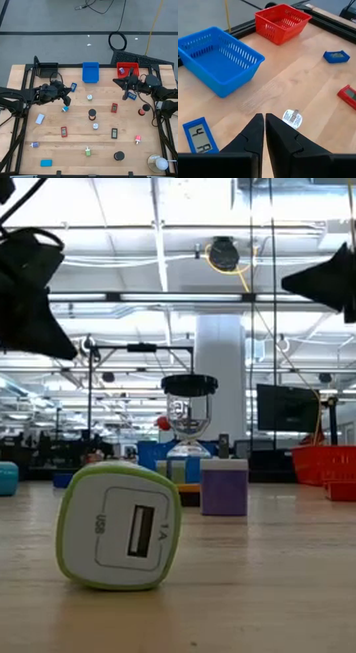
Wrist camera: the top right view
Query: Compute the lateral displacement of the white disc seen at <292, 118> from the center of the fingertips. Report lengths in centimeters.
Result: Best guess: 5.8 centimeters right.
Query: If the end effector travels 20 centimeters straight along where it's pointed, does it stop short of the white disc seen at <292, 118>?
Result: no
